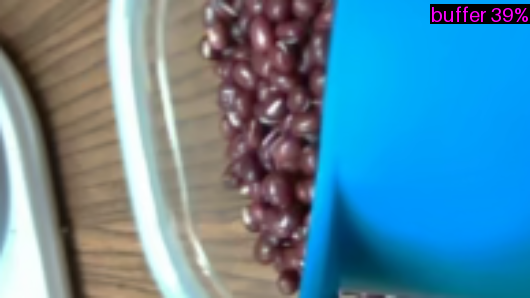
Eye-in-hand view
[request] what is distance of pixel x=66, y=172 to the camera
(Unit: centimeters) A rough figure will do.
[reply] 30
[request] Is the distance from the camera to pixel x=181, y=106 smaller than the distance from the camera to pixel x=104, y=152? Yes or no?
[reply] Yes.
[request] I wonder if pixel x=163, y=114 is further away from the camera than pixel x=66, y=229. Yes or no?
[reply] No.
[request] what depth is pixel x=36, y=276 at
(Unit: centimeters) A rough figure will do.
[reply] 30
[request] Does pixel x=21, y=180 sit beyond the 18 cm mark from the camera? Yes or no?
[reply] Yes.
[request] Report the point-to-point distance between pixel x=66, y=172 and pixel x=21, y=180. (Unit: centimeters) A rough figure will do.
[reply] 2
